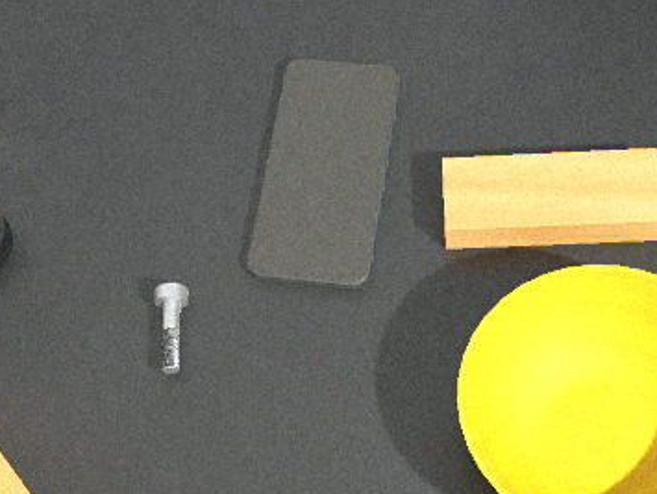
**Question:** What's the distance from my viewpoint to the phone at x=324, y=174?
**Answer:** 92.5cm

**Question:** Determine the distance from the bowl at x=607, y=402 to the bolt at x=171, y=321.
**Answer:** 24.2cm

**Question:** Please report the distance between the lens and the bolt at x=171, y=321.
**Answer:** 88.4cm

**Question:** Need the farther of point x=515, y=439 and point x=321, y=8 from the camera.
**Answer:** Point x=321, y=8

